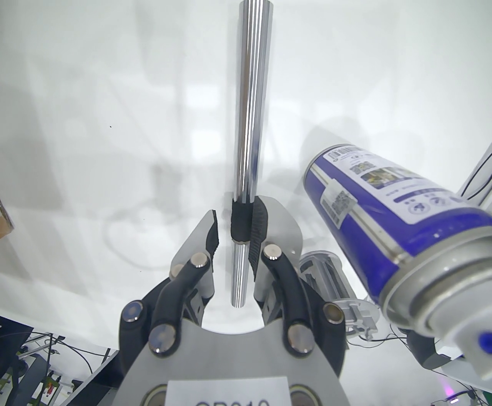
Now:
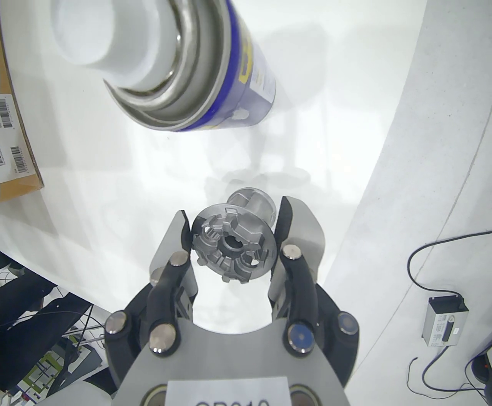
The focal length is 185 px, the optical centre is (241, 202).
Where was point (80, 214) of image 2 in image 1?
[77, 262]
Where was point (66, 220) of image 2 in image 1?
[50, 266]
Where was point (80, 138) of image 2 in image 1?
[94, 182]
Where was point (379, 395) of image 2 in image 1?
hidden
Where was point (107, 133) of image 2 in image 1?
[146, 183]
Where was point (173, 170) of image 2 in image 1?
hidden
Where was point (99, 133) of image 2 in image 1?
[132, 182]
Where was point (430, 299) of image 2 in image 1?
hidden
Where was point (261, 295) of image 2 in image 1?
hidden
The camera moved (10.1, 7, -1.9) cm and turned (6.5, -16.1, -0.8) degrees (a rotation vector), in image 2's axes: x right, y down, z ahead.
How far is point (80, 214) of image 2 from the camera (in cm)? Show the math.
Match in image 1: (77, 262)
Lens distortion: too large to triangulate
Estimated depth ≈ 24.7 cm
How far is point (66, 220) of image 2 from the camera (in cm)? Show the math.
Match in image 1: (50, 266)
Lens distortion: too large to triangulate
Estimated depth ≈ 26.4 cm
